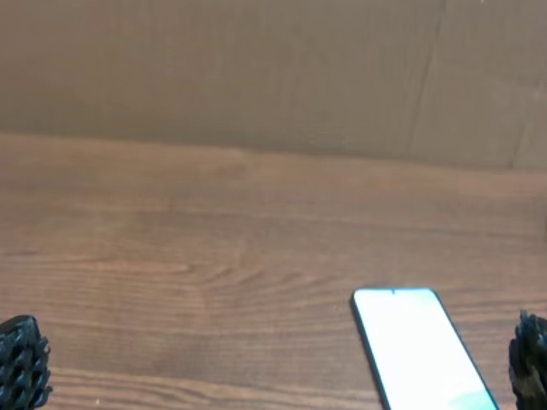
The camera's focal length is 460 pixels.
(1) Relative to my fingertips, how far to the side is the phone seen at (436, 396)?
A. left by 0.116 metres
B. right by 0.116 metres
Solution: B.
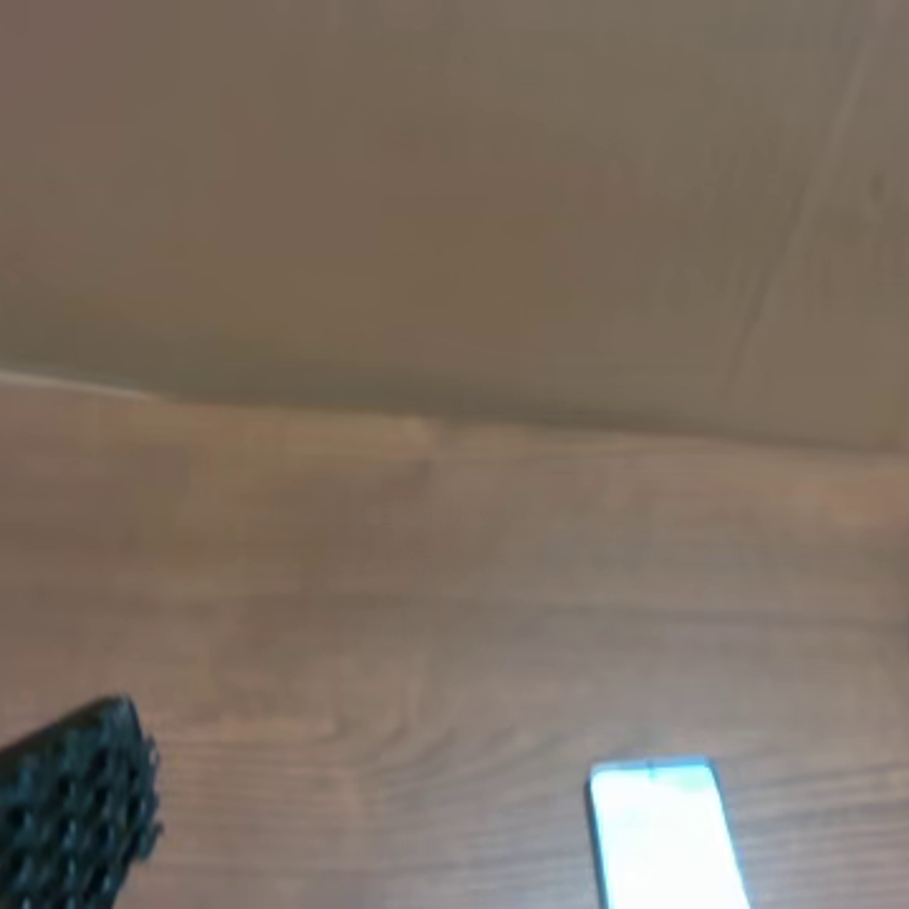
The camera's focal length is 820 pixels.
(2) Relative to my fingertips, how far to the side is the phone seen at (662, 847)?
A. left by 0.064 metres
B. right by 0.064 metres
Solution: B.
